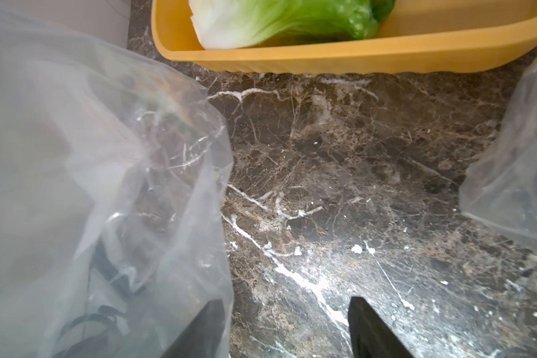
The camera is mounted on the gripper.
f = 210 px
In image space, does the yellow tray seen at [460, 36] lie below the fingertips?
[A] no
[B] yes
A

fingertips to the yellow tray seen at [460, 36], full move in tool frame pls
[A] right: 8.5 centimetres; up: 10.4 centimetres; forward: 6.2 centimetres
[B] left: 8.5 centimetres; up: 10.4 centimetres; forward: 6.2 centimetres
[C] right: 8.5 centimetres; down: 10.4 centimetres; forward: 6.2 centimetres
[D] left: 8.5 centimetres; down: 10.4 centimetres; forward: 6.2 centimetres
A

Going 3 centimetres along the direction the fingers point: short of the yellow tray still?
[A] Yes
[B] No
A

